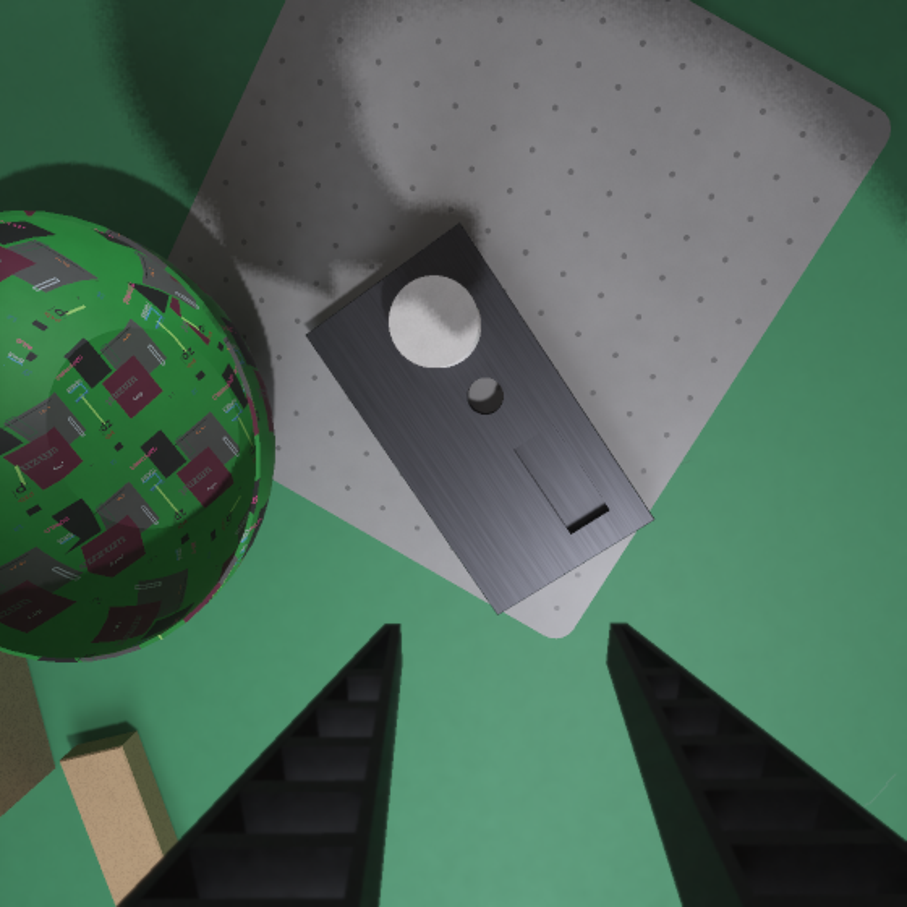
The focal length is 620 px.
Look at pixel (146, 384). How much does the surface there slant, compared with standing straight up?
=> Approximately 90 deg.
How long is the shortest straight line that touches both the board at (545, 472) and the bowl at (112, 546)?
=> Approximately 28 millimetres.
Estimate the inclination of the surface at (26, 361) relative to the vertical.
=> Approximately 47 deg.
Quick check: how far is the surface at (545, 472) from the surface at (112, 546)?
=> Approximately 211 millimetres.
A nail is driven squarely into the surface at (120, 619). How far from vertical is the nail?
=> Approximately 69 deg.
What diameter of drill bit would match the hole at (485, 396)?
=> Approximately 16 millimetres.
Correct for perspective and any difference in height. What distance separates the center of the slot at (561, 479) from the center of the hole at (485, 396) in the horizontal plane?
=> Approximately 50 millimetres.
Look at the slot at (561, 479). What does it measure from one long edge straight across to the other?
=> Approximately 21 millimetres.
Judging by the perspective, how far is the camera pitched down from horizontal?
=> Approximately 81 deg.
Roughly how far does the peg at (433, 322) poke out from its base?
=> Approximately 24 millimetres.
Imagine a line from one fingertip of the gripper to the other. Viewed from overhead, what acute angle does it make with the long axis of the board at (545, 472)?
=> Approximately 56 deg.
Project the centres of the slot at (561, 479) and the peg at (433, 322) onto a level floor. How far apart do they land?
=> Approximately 87 millimetres.
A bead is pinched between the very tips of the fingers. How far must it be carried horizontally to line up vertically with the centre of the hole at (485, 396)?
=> Approximately 40 millimetres.
